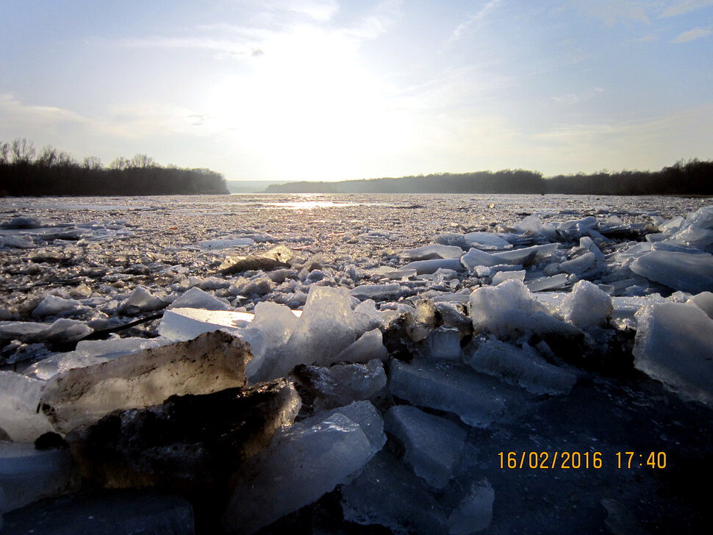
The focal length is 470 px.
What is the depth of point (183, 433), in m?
0.916
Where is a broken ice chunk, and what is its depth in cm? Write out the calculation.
Position in the image: (184, 439)
Edge pixels: (78, 465), (298, 410)
Span in pixels = √((298 − 78)² + (465 − 410)²) = 227 px
True span ≈ 43.5 cm
Depth = focal length × true span / span in pixels = 470 × 43.5 / 227 = 90.1 cm
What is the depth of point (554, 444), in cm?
114.6
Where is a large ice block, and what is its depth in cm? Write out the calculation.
Position in the image: (145, 378)
Edge pixels: (40, 405), (249, 352)
Span in pixels = √((249 − 40)² + (405 − 352)²) = 216 px
True span ≈ 47.6 cm
Depth = focal length × true span / span in pixels = 470 × 47.6 / 216 = 103.6 cm
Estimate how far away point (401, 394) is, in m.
1.281
